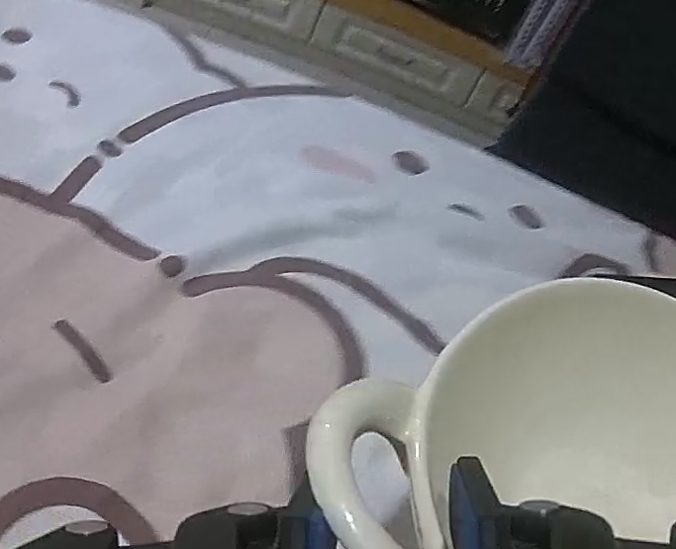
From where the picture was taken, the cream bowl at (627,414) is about 8 inches away.
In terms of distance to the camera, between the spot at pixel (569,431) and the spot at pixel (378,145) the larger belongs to the spot at pixel (378,145).
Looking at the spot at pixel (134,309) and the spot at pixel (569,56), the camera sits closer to the spot at pixel (134,309).
